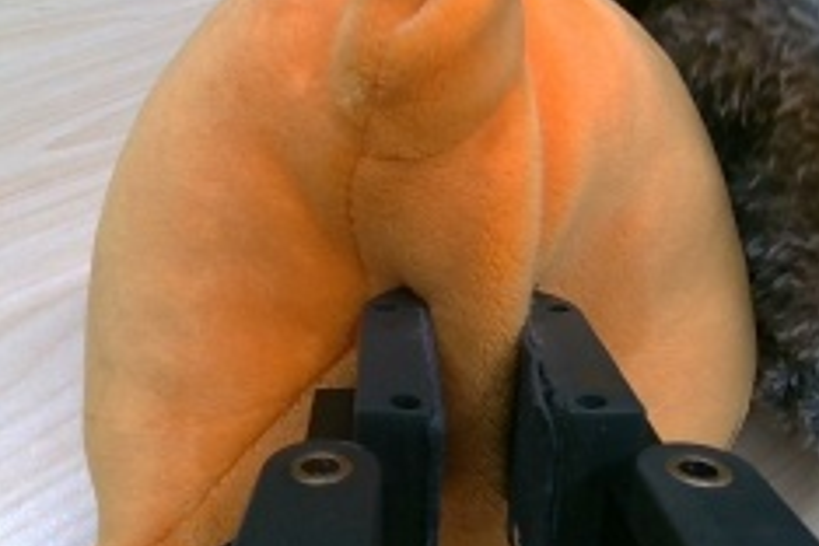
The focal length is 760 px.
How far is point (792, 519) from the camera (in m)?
0.06
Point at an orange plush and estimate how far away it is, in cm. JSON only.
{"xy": [421, 131], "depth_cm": 9.0}
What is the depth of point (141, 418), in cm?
11.8
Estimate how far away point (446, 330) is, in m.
0.10
